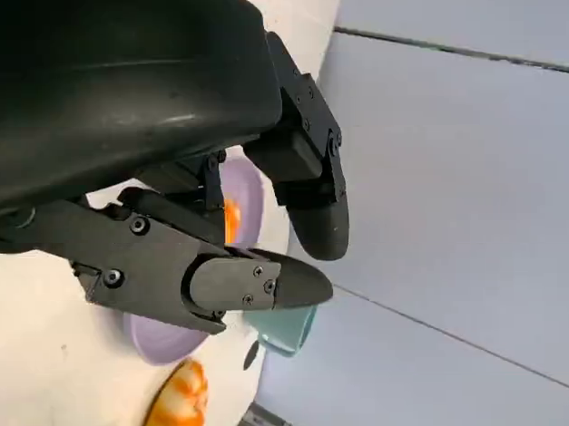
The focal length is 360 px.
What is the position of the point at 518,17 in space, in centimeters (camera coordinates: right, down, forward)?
(26.1, -21.9, 39.3)

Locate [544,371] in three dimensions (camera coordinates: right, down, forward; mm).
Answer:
(364, 223, 490)

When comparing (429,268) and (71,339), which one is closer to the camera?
(71,339)

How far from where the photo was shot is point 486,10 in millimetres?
406

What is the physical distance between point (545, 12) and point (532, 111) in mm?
104

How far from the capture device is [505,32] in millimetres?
403

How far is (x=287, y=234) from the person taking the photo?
2.093 ft

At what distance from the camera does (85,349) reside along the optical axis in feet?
0.866

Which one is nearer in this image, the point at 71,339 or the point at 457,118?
the point at 71,339

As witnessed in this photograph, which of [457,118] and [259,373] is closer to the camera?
[457,118]

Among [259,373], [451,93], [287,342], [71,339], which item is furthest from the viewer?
[259,373]

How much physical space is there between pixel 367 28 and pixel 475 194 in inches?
10.42

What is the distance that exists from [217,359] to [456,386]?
38.2 cm

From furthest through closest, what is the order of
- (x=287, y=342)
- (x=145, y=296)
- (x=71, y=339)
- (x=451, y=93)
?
1. (x=287, y=342)
2. (x=451, y=93)
3. (x=71, y=339)
4. (x=145, y=296)

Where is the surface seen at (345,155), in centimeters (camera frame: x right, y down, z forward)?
(9.2, -8.8, 54.4)

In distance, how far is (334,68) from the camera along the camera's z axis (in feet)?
1.688

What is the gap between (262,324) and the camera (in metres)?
0.534

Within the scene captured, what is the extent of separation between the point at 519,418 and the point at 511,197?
0.348 metres

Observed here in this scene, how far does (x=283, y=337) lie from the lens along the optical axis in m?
0.519

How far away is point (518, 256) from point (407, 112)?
0.793 ft

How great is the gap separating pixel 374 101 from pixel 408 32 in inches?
3.74

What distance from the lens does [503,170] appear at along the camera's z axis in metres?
0.445

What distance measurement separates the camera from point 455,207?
0.487m
